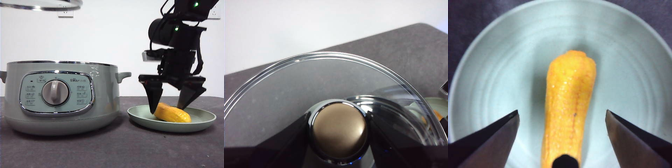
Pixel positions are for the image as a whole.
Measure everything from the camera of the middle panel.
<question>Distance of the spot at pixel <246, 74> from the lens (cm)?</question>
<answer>approx. 69.3cm</answer>
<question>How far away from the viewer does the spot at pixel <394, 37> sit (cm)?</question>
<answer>approx. 84.8cm</answer>
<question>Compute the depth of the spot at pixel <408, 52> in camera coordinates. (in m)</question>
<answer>approx. 0.745m</answer>
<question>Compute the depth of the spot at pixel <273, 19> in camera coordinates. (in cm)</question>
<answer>approx. 62.7cm</answer>
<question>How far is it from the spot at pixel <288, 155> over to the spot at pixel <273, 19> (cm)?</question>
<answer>approx. 65.7cm</answer>
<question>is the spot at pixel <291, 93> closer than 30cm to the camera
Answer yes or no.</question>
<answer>no</answer>
